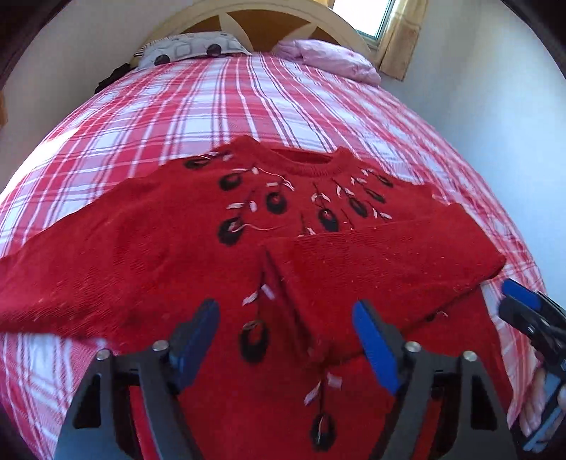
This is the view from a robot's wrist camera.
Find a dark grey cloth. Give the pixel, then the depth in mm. no dark grey cloth in this image
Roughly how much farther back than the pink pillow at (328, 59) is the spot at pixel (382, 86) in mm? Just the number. 513
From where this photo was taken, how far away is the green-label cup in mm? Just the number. green-label cup not visible
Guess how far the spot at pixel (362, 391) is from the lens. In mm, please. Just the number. 115
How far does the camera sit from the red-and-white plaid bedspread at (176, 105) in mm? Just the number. 319
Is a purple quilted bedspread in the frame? no
